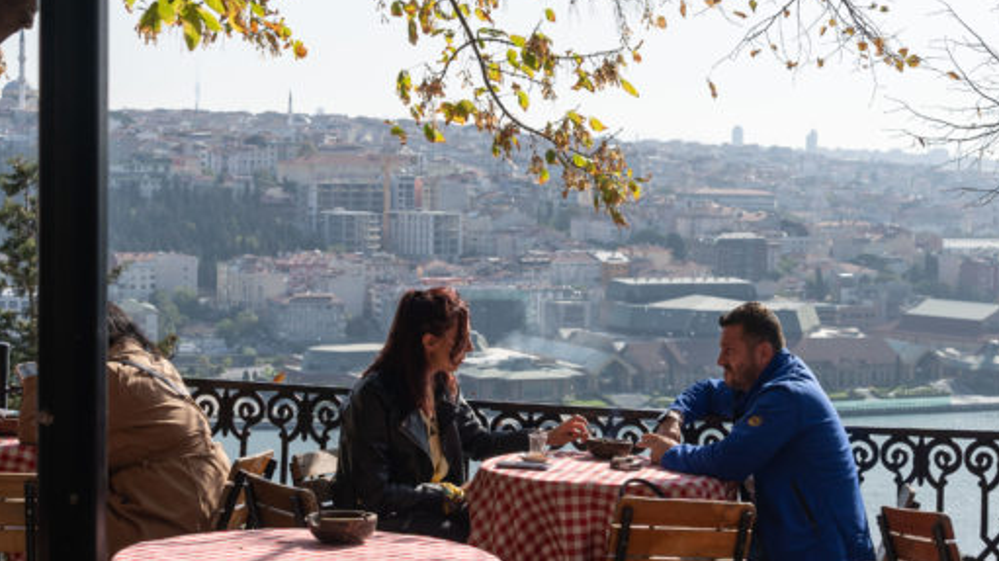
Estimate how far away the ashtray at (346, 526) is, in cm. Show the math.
Edge pixels: (308, 526), (376, 526)
Actual size ≈ 19.3 cm
Size in the image = 376 - 308 = 68 px
Focal length ≈ 1730 px
Distance = focal length × actual size / size in the image = 1730 × 19.3 / 68 = 491.0 cm
